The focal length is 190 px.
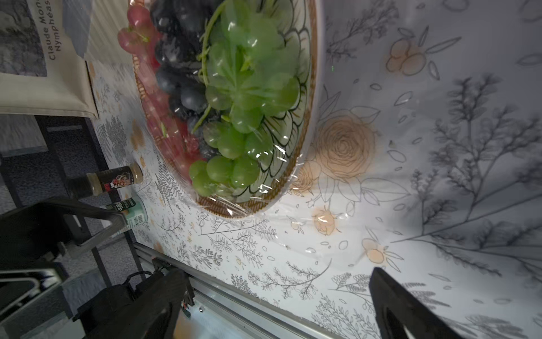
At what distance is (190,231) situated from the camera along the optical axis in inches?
12.21

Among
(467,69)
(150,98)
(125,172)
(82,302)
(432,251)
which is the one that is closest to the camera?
(467,69)

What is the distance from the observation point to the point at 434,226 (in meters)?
0.103

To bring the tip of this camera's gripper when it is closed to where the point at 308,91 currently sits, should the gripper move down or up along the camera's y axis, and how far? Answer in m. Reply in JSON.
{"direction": "up", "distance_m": 0.085}

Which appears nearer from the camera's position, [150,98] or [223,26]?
[223,26]

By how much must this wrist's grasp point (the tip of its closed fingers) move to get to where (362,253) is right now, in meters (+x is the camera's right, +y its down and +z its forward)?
(0.061, 0.004, 0.038)

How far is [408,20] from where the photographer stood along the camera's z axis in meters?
0.088

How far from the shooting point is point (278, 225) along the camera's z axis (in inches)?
7.03

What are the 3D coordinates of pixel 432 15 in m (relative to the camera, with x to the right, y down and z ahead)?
(0.070, -0.064, 0.083)

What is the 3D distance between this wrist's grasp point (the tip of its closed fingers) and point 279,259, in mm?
101

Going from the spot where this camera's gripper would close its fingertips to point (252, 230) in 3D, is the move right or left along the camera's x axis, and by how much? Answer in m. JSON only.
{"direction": "left", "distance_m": 0.024}

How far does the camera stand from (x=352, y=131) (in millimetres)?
114

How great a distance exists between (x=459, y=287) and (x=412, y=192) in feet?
0.178

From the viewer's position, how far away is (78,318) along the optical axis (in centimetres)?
32.8

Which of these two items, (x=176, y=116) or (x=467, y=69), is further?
(x=176, y=116)

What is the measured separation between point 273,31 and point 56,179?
30.04 inches

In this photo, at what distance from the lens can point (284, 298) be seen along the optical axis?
20.2cm

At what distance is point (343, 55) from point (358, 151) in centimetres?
5.2

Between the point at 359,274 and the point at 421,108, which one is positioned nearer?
the point at 421,108

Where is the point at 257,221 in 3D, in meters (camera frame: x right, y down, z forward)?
(-0.017, 0.049, 0.196)

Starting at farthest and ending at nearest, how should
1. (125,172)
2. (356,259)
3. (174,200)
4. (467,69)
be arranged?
(125,172) → (174,200) → (356,259) → (467,69)

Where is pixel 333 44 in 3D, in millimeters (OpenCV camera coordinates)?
(34, -66, 106)

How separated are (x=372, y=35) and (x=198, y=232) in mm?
299

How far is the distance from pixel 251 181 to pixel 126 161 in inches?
17.72

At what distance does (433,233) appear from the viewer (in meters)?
0.104

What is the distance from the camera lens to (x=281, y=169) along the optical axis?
0.115 metres

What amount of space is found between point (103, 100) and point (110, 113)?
0.038 metres
